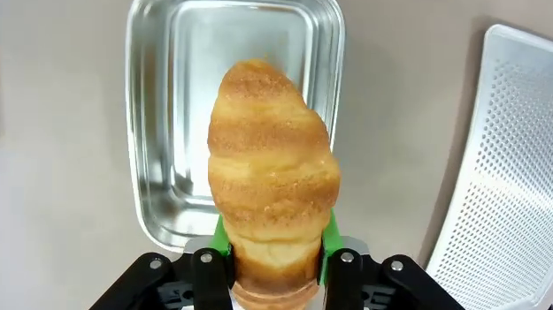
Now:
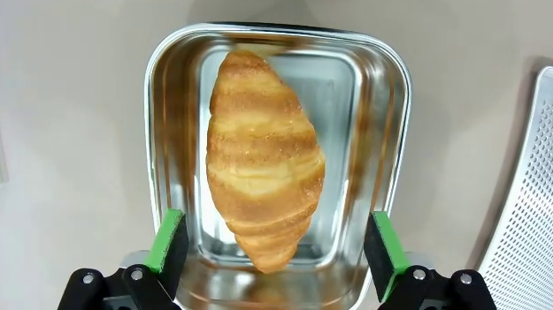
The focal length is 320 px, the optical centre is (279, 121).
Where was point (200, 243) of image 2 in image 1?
[173, 183]
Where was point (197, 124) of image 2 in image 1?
[172, 68]
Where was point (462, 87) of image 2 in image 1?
[409, 41]
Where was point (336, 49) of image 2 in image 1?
[290, 2]
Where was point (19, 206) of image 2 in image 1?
[11, 158]
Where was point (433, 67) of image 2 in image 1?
[379, 21]
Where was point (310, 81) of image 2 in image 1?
[268, 31]
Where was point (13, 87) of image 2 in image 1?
[15, 45]
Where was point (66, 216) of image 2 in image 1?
[54, 164]
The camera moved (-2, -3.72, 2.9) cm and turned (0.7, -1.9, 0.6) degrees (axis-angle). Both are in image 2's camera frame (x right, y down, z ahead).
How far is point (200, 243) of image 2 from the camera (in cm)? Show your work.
Match in image 1: (173, 183)
Lens distortion: too large to triangulate
Depth ~ 22.6 cm
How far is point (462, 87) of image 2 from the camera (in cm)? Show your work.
Match in image 1: (409, 41)
Lens distortion: too large to triangulate
Depth ~ 19.7 cm
